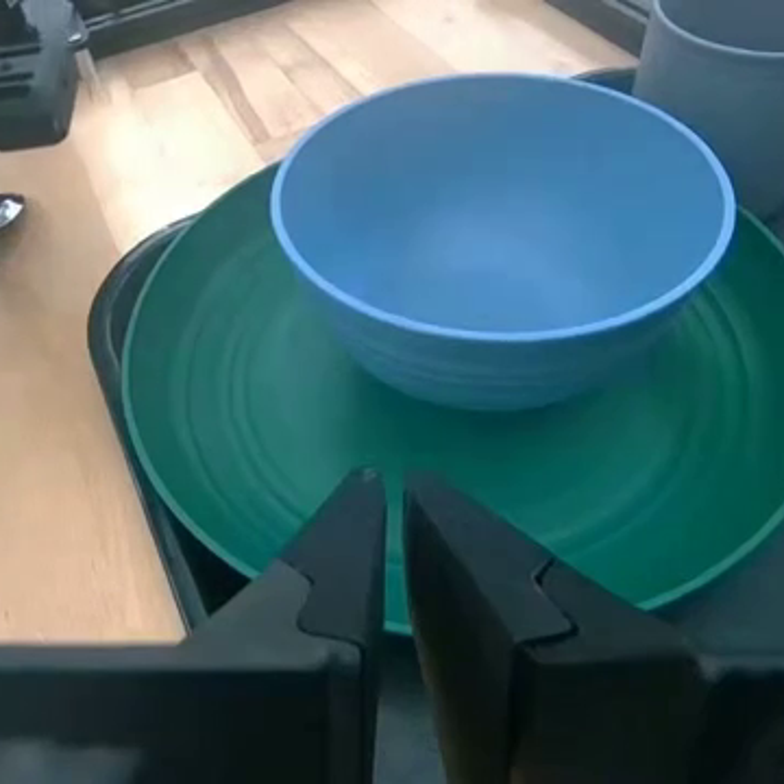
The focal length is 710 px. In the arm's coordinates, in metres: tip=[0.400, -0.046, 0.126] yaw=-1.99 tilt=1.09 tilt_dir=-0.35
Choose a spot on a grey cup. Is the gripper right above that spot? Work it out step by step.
Grey cup: at (756, 64)
Spot straight below the gripper: (425, 742)
Offset right in the image ≈ 0.140 m
Offset up in the image ≈ 0.201 m
Image right, in the arm's axes = (cos(yaw), sin(yaw)) = (cos(-1.99), sin(-1.99)) = (-0.407, -0.913)
Image up, in the arm's axes = (-sin(yaw), cos(yaw)) = (0.913, -0.407)
Move = offset right × image right + offset up × image up = 0.140 × (-0.407, -0.913) + 0.201 × (0.913, -0.407) = (0.127, -0.210) m
Goal = tip + move = (0.400, -0.046) + (0.127, -0.210) = (0.527, -0.256) m
Length of the move = √(0.127² + (-0.210)²) = 0.245 m
Lined up (within 0.02 m)? 0.245 ≥ 0.02, so no
